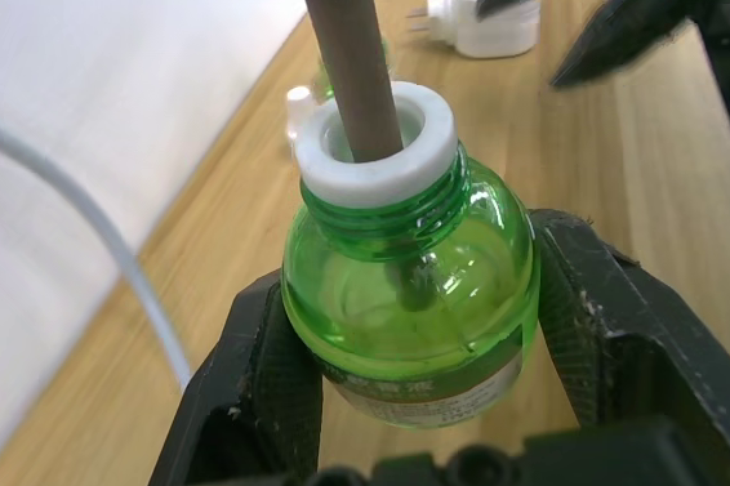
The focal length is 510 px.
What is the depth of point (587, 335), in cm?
6.8
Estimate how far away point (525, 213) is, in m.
0.086
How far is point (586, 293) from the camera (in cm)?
7.0
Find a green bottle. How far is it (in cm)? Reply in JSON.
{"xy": [410, 258], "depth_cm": 7.3}
